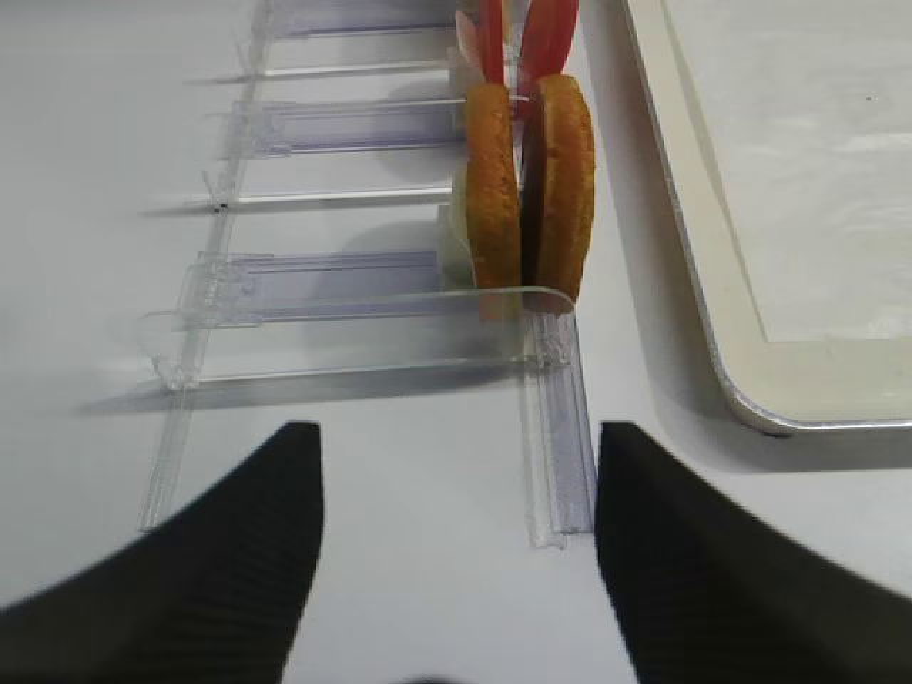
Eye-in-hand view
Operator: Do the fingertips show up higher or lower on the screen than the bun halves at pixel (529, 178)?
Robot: lower
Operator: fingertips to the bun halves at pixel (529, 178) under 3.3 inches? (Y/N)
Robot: N
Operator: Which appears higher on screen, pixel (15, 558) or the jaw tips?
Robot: the jaw tips
